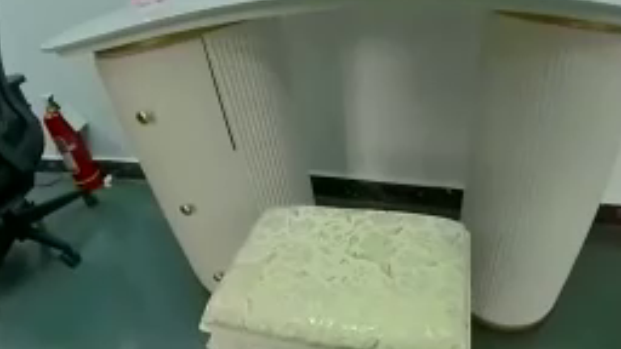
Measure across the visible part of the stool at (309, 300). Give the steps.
Actual size ≈ 34.3 cm
Edges: (213, 297), (469, 307)
Size in pixels = sqrt((469 - 213)^2 + (307 - 297)^2) = 256 px
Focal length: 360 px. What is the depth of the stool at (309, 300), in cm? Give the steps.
Distance from the camera = focal length * actual size / size in pixels = 360 * 34.3 / 256 = 48.2 cm
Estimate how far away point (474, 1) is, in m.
0.397
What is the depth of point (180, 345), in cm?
91.1
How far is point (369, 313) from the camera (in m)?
0.440
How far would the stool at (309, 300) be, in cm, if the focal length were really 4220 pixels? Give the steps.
Distance from the camera = focal length * actual size / size in pixels = 4220 * 34.3 / 256 = 565.4 cm
